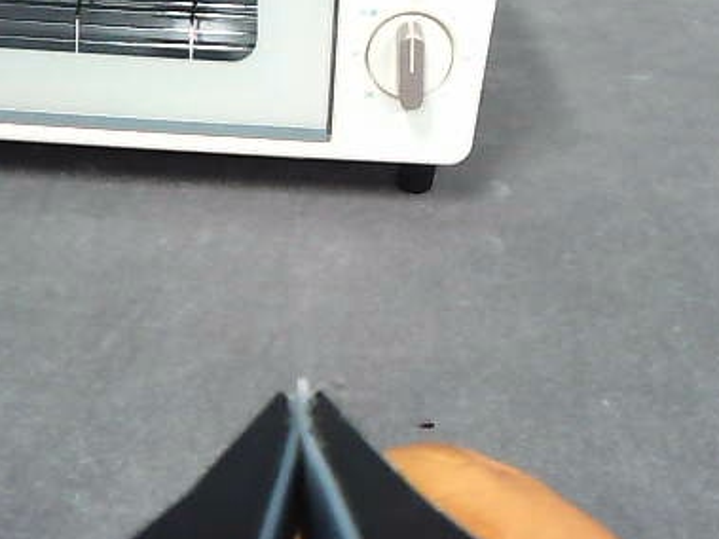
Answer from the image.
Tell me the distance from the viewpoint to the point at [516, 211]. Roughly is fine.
42 cm
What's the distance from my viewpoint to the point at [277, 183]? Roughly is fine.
42 cm
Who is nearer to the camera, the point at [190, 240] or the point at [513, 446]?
The point at [513, 446]
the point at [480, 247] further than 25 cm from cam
Yes
